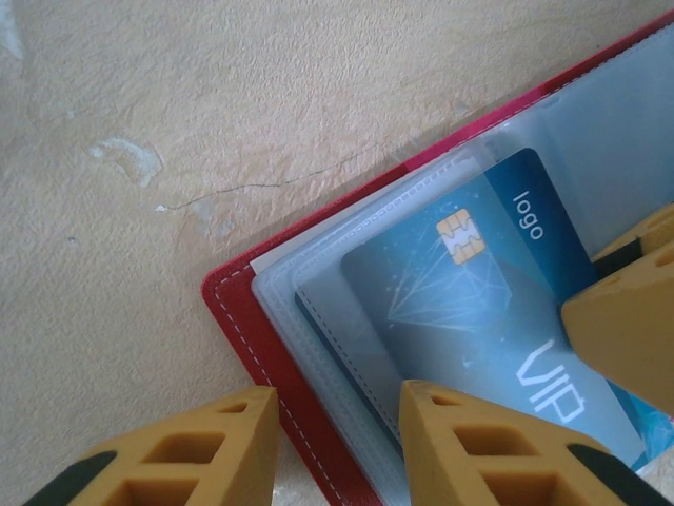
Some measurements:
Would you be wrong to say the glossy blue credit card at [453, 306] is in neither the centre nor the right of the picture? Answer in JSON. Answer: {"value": "yes"}
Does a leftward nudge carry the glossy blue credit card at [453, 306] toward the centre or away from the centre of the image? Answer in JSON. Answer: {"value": "toward the centre"}
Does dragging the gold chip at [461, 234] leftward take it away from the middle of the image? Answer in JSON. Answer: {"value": "no"}
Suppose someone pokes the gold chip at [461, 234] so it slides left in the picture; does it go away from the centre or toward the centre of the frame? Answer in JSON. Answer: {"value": "toward the centre"}
